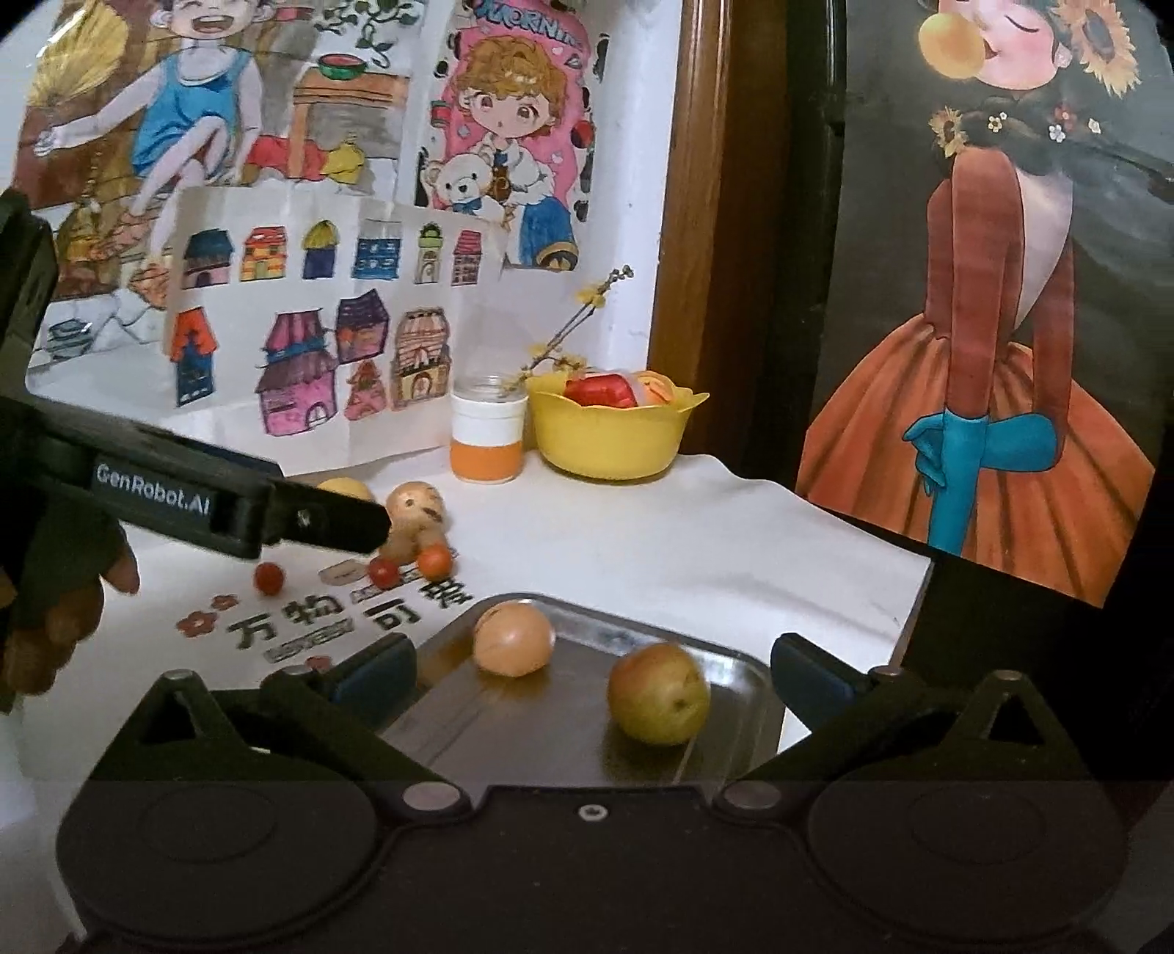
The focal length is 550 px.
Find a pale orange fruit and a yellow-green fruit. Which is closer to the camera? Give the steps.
Pale orange fruit: pixel (512, 639), depth ≈ 30.4 cm
Yellow-green fruit: pixel (659, 694), depth ≈ 24.9 cm
Comparison: 24.9 < 30.4
Closer: yellow-green fruit
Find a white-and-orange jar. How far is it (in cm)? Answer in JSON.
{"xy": [489, 437], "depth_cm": 57.0}
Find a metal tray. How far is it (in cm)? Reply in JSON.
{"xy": [742, 665], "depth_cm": 32.1}
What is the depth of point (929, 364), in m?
0.69
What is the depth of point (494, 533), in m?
0.49
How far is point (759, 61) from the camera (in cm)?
59.2
